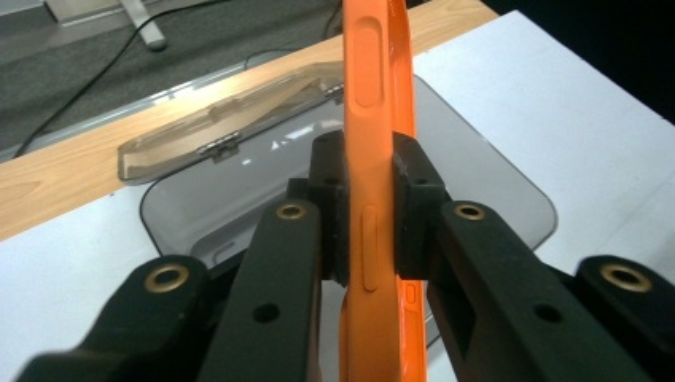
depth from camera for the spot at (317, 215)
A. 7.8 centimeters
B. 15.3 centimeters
A.
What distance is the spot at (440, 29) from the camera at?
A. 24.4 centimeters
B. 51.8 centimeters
B.
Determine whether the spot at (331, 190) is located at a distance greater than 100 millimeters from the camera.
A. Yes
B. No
B.
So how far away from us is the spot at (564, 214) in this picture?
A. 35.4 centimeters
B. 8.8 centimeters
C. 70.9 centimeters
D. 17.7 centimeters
A.
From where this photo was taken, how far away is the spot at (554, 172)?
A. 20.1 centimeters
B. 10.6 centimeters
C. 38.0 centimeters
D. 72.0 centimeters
C.
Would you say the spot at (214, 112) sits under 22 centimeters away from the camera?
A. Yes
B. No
B.
